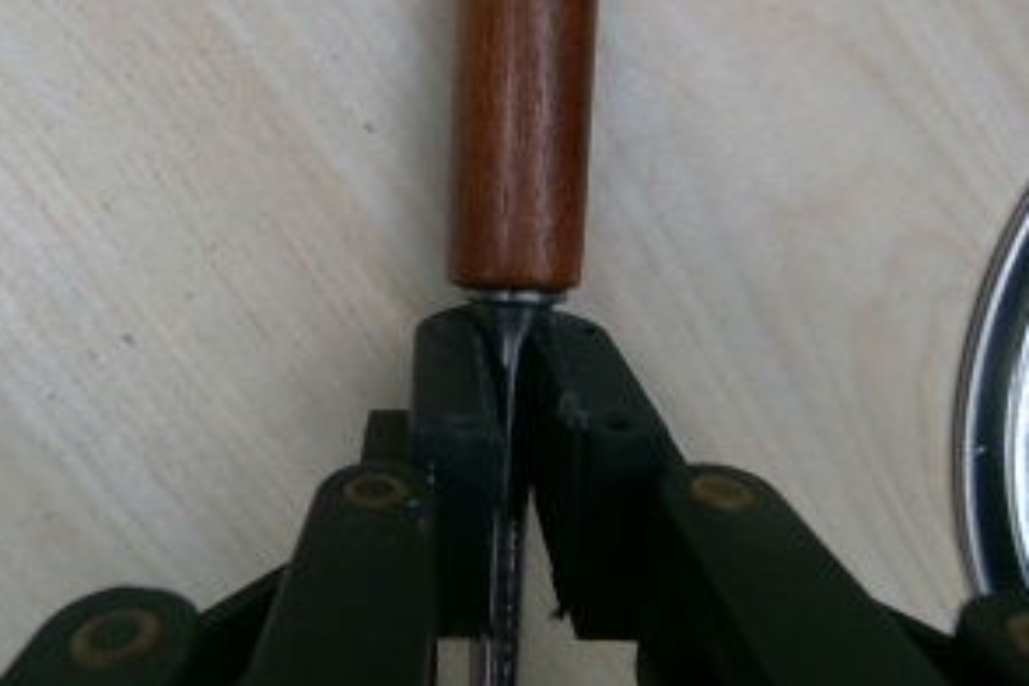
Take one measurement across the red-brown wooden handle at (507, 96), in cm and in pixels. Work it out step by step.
Physical size ~ 1.4 cm
Edges: (457, 94), (590, 100)
Size in the image = sqrt((590 - 457)**2 + (100 - 94)**2) = 133 px
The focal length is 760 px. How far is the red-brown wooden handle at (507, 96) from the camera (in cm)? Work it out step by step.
Distance = focal length * physical size / size in the image = 760 * 1.4 / 133 = 8.0 cm
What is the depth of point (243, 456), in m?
0.11
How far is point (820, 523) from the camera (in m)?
0.13
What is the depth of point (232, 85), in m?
0.10
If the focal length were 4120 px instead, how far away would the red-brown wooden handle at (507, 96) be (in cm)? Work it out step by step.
Distance = focal length * physical size / size in the image = 4120 * 1.4 / 133 = 43.4 cm
